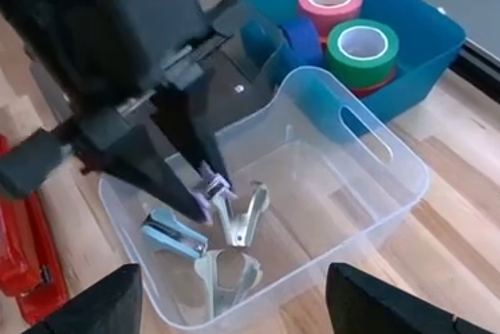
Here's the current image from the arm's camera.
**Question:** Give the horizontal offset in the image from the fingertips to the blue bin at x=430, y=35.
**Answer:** 18.9 cm right

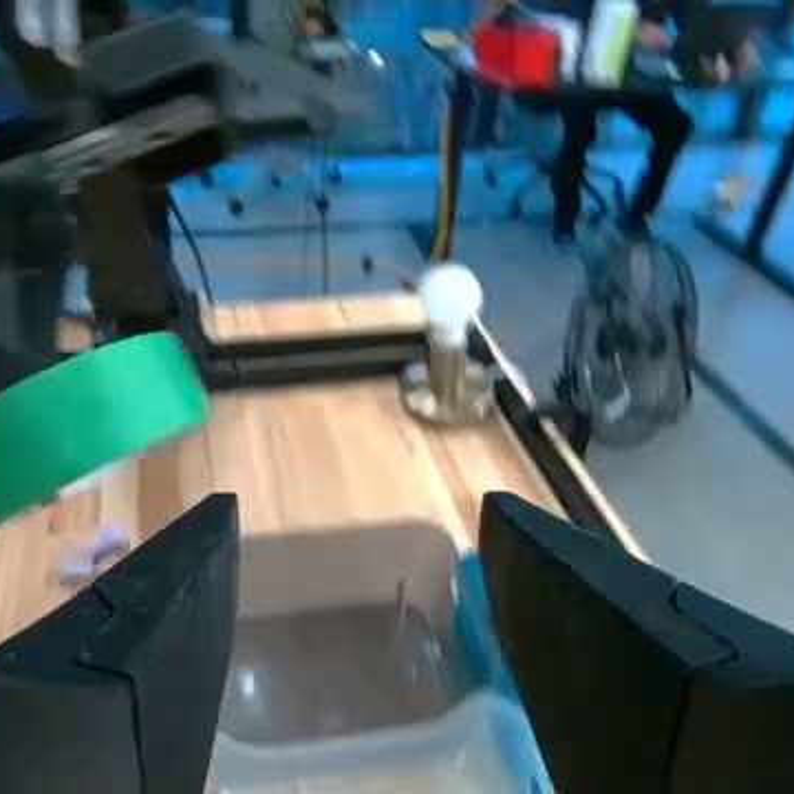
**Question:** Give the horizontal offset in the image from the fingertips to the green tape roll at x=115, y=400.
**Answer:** 5.4 cm left

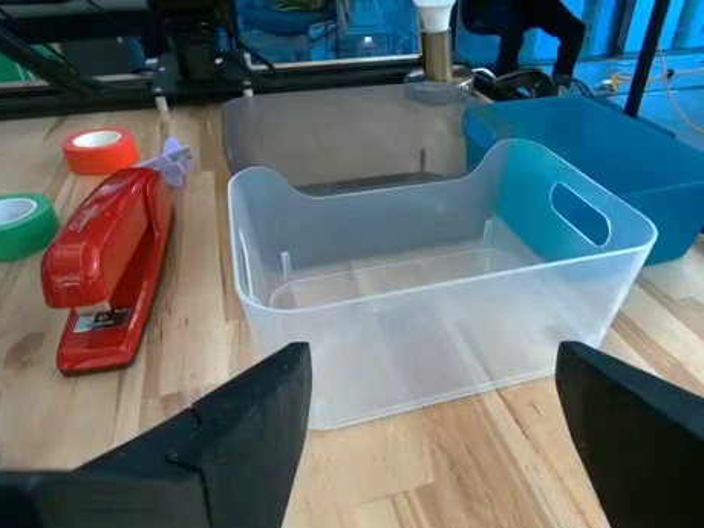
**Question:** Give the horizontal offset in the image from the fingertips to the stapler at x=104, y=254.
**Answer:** 17.1 cm left

